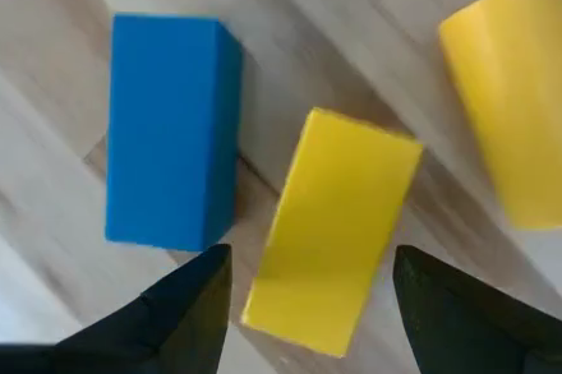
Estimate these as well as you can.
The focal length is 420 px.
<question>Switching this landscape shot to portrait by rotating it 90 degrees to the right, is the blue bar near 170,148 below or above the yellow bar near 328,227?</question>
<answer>Above</answer>
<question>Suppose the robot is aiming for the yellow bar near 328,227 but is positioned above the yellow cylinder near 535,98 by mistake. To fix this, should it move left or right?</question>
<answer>Left</answer>
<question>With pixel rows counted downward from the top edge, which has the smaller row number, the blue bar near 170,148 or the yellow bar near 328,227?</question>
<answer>The blue bar</answer>
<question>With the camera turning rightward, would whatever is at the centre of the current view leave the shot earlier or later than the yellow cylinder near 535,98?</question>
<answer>Earlier</answer>
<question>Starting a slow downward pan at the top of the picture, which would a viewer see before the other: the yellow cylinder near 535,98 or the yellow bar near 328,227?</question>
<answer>The yellow cylinder</answer>
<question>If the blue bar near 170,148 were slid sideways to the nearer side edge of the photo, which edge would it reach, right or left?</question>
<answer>Left</answer>
